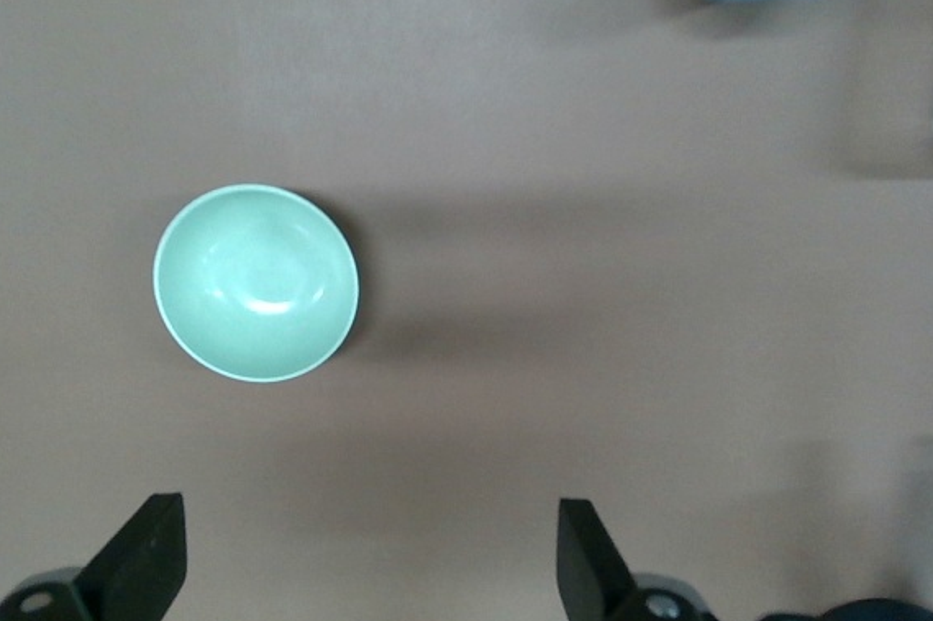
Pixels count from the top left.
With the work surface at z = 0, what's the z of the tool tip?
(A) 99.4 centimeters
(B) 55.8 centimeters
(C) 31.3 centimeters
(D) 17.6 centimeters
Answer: C
